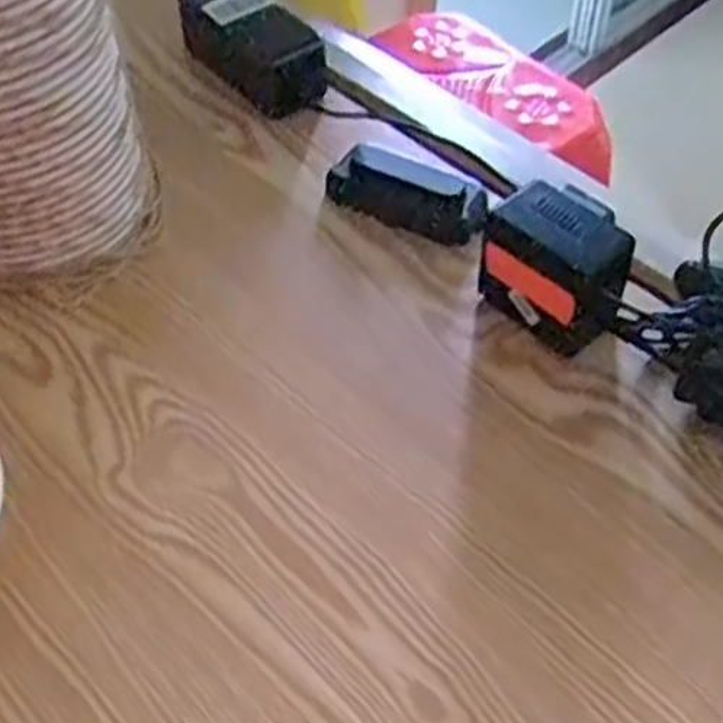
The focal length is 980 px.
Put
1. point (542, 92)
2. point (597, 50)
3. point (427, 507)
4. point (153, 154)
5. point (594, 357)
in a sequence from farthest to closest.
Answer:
point (597, 50) > point (542, 92) > point (153, 154) > point (594, 357) > point (427, 507)

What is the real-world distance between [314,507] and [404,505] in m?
0.05

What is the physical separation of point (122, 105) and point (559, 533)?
0.38 metres

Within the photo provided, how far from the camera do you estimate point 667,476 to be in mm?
529

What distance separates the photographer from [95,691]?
455 millimetres

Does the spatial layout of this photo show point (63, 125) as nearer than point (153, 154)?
Yes

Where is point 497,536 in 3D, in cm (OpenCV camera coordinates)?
(7.1, 9.2, 51.0)

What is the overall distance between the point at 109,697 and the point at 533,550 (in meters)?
0.22

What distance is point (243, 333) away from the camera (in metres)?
0.60

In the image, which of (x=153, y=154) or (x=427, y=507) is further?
(x=153, y=154)

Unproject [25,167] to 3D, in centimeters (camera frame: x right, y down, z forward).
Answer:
(-19.5, -11.2, 57.5)

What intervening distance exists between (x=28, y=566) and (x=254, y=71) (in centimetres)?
41.7

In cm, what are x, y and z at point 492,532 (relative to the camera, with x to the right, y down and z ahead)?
(6.9, 9.0, 51.2)

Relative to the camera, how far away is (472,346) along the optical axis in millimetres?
593

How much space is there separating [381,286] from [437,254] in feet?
0.15

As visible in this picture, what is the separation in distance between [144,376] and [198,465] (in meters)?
0.07

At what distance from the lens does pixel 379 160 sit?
67.4cm

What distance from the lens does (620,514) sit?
51.5 centimetres

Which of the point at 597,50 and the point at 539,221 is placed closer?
the point at 539,221

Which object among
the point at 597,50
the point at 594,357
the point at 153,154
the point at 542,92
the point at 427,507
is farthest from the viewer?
the point at 597,50

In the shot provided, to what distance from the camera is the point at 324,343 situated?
0.60 m

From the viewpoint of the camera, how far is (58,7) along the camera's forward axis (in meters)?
0.54

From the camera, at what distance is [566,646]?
0.47 metres
